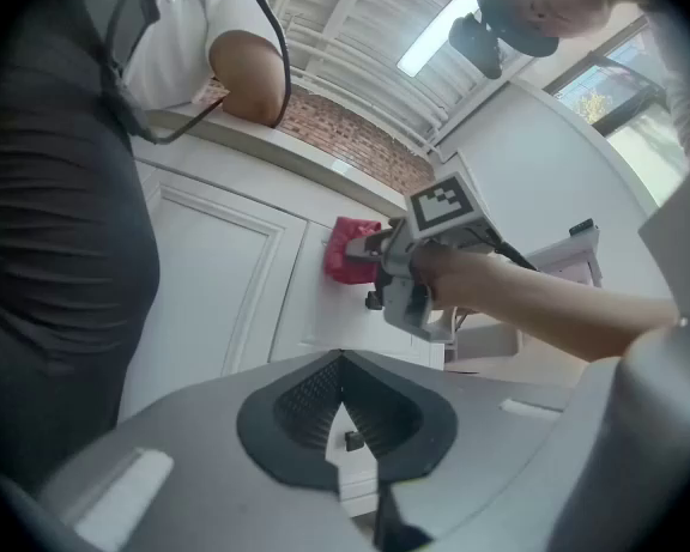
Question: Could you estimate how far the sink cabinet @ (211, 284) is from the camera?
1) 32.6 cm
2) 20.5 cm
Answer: 2) 20.5 cm

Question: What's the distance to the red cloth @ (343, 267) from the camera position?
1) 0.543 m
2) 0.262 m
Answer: 2) 0.262 m

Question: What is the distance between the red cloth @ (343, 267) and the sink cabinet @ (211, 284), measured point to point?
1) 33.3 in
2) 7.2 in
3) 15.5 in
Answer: 2) 7.2 in

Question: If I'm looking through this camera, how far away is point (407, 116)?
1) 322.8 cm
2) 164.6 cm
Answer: 2) 164.6 cm

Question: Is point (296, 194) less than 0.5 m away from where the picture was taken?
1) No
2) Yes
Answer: 2) Yes

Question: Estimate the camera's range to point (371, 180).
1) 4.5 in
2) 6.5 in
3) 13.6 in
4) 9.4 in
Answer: 3) 13.6 in

